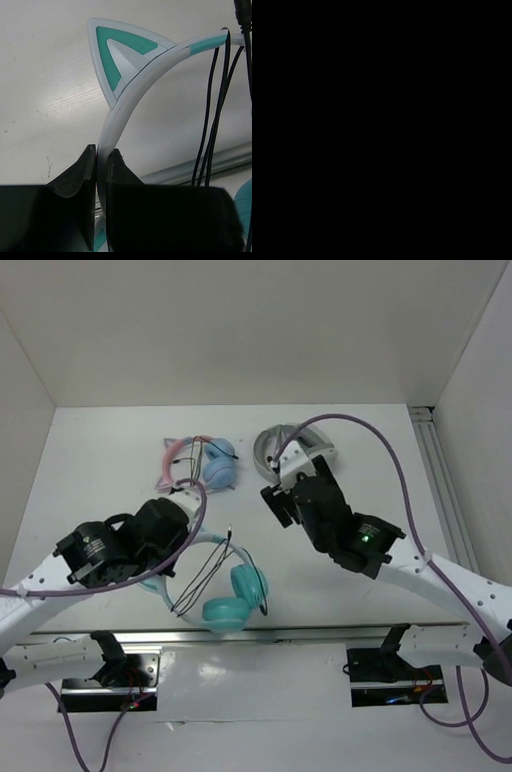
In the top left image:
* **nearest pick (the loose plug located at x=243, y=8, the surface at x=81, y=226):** the surface at x=81, y=226
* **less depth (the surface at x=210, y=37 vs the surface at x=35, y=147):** the surface at x=210, y=37
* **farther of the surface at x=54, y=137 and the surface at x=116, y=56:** the surface at x=54, y=137
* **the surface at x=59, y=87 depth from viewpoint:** 0.346 m
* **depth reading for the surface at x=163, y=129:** 0.350 m
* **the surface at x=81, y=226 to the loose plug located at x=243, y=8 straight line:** 0.136 m
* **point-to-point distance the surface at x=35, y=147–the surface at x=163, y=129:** 0.229 m
